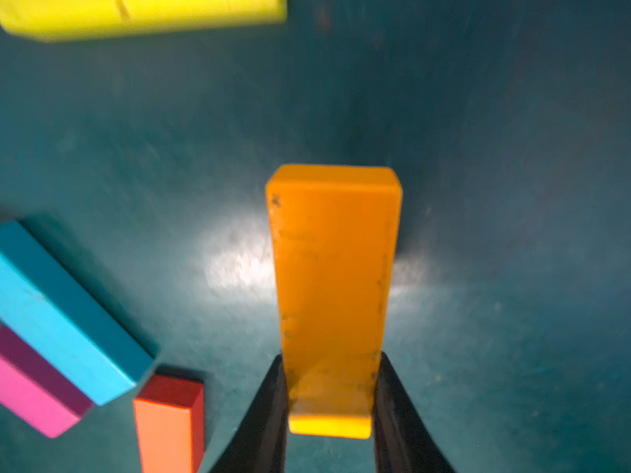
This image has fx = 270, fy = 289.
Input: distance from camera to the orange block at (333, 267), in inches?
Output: 2.6 in
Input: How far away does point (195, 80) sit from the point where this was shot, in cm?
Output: 10.0 cm
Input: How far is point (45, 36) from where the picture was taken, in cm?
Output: 9.9 cm
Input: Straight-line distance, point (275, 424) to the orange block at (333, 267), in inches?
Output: 1.7 in
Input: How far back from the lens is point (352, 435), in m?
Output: 0.097 m
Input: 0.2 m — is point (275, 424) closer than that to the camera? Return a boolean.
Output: true
